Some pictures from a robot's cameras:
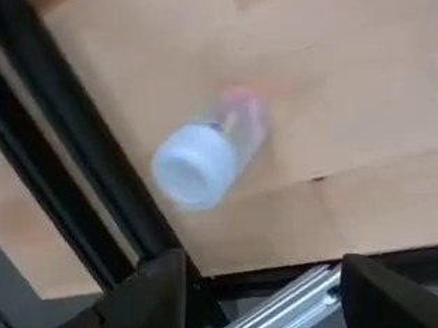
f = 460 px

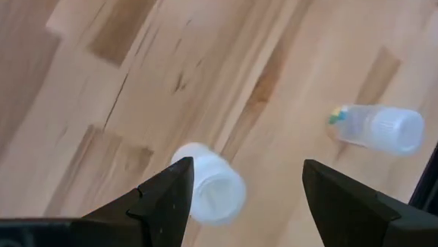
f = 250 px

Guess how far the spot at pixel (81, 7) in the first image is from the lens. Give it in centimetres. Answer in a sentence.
It's 24.6 cm away.
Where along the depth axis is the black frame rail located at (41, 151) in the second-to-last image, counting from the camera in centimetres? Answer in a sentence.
The depth is 29.7 cm.
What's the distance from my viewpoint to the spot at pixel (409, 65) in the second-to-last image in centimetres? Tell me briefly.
About 19.7 cm from the camera.
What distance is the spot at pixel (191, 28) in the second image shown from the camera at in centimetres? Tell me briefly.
About 17.5 cm.
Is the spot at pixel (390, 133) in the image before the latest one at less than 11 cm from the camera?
no
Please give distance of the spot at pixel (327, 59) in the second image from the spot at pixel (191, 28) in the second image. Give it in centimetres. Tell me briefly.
Straight line: 12.2 cm.
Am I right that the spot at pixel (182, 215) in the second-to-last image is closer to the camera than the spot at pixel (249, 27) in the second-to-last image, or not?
no
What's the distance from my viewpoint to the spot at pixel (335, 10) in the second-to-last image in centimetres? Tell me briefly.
19.8 cm from the camera.
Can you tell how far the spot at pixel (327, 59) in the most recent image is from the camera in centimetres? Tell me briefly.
Around 21.3 cm.
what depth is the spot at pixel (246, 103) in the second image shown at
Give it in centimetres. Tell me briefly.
Approximately 19.6 cm.
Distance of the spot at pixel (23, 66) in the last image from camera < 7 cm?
no
